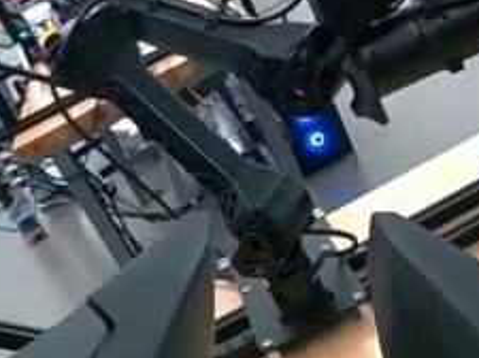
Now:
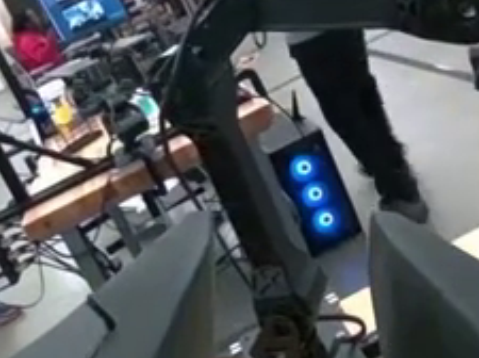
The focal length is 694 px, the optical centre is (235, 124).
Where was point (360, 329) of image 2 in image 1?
[349, 243]
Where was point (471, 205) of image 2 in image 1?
[461, 119]
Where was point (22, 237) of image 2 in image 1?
[13, 161]
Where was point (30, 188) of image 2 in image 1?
[20, 112]
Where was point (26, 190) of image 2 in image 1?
[16, 115]
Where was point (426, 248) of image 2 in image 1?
on the gripper
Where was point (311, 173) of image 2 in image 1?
hidden
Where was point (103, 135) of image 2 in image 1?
hidden
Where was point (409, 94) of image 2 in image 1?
hidden
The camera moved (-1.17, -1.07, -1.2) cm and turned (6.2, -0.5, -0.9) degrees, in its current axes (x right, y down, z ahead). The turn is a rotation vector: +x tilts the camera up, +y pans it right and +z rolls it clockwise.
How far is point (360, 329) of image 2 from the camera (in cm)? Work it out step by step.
In image 1: (349, 243)
Lens distortion: small
Corrected for the turn = (349, 243) rotated by (-6.2, 0.5, 0.9) degrees = (356, 324)
Shift in y = 324 - 329 = -5 px, too small to triangulate
Estimated depth ≈ 79.3 cm
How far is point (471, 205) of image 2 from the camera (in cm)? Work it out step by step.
In image 1: (461, 119)
Lens distortion: small
Corrected for the turn = (461, 119) rotated by (-6.2, 0.5, 0.9) degrees = (468, 198)
Shift in y = 198 - 205 = -7 px, too small to triangulate
Estimated depth ≈ 265.8 cm
